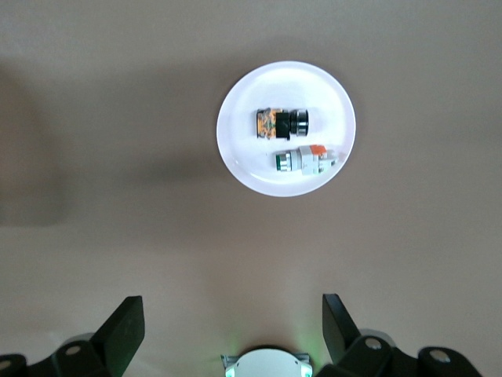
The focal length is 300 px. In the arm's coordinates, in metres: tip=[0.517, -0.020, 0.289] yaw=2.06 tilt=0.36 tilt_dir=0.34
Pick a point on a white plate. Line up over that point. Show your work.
White plate: pixel (290, 86)
Going straight down, the gripper lands at: (254, 138)
Error right in the picture ≈ 0.047 m
Error up in the picture ≈ 0.070 m
Picture right, in the arm's axes = (cos(yaw), sin(yaw)) = (cos(2.06), sin(2.06)) = (-0.470, 0.883)
Picture up, in the arm's axes = (-sin(yaw), cos(yaw)) = (-0.883, -0.470)
Move = error right × picture right + error up × picture up = 0.047 × (-0.470, 0.883) + 0.070 × (-0.883, -0.470) = (-0.084, 0.009) m
New position = tip + move = (0.517, -0.020) + (-0.084, 0.009) = (0.433, -0.011) m
Distance to move = √((-0.084)² + 0.009²) = 0.084 m
Already lined up (within 0.02 m)? 0.084 ≥ 0.02, so no
